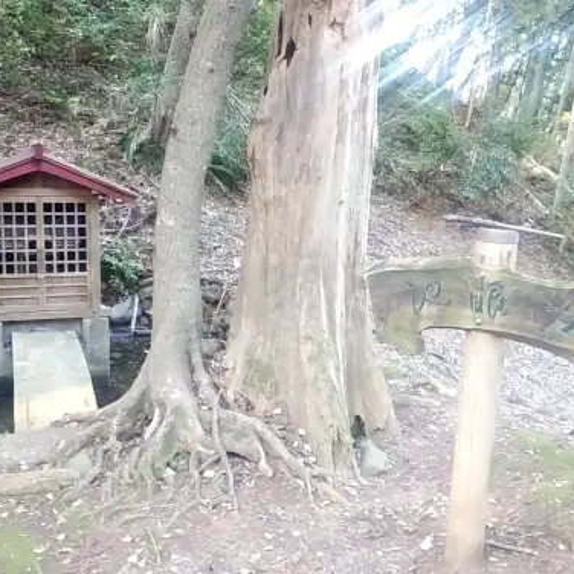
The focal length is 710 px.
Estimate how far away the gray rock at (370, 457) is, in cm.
433.6
